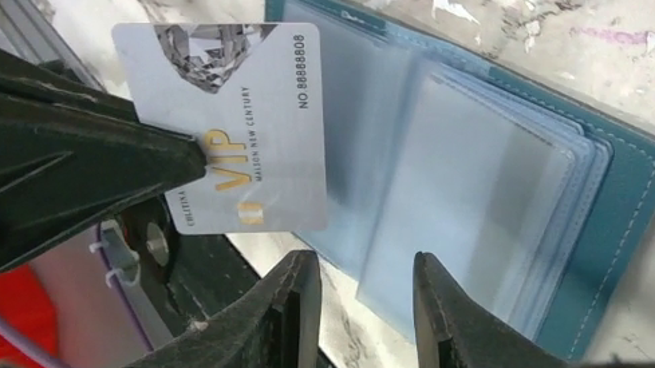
[request] right shift needed to reach the blue card holder seen at [446, 126]? Return a boolean.
[reply] true
[request] How far forward of the tool tip is the blue card holder seen at [446, 126], along the tool axis? Give it in m. A rough figure will do.
[reply] 0.05 m
